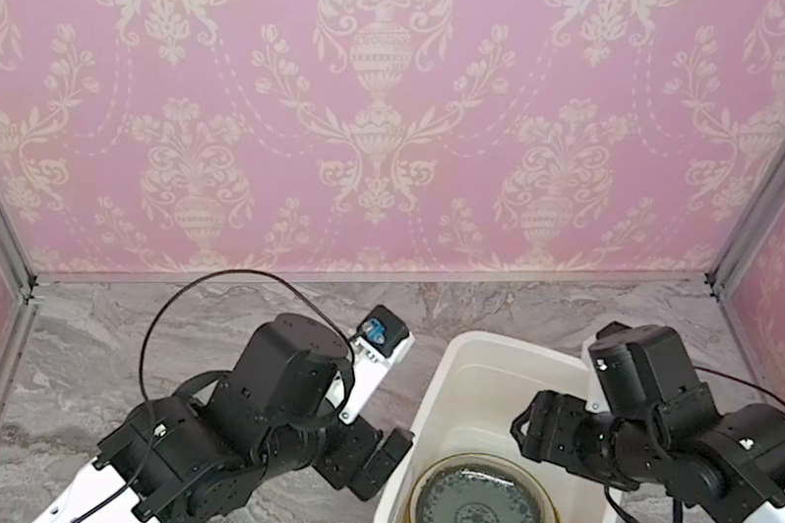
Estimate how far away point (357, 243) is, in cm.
121.5
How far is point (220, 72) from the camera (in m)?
0.984
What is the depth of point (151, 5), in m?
0.915
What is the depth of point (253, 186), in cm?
112.8
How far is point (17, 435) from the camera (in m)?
1.047
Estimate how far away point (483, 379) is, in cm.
93.4
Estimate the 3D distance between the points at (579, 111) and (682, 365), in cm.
59.4
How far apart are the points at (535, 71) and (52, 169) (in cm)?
71.6
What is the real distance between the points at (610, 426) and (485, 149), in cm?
57.6
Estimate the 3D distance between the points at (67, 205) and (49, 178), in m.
0.057
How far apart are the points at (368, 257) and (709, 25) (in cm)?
58.4
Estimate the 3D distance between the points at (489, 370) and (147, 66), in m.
0.606
